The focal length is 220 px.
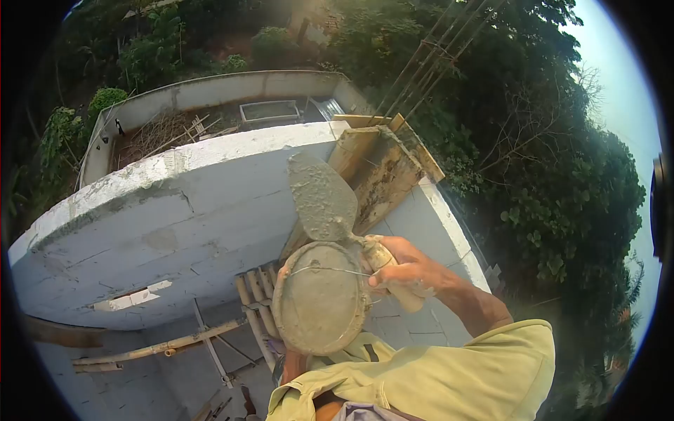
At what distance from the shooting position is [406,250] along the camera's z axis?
0.263 meters

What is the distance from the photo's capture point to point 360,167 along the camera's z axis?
66.4 cm

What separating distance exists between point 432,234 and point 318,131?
417 mm

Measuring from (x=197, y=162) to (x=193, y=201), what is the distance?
4.77 inches

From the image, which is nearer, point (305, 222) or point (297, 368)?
point (305, 222)

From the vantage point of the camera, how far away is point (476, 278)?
493mm

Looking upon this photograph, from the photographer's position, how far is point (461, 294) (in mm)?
263

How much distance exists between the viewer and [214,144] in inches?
15.24

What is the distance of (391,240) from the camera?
0.923ft

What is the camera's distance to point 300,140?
48.4cm

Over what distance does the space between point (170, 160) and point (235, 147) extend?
0.147 m

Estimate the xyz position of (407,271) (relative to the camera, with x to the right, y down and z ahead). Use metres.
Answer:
(0.081, 0.073, 0.238)

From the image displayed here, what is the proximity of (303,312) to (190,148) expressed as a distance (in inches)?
16.40

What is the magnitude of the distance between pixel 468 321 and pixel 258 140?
558 mm

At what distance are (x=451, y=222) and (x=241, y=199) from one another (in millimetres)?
586

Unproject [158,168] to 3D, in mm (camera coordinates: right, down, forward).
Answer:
(-359, -81, 315)

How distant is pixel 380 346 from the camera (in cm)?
53.9

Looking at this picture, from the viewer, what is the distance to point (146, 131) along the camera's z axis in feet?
16.159

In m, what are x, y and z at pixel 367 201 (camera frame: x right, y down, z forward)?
(0.098, -0.027, 0.726)
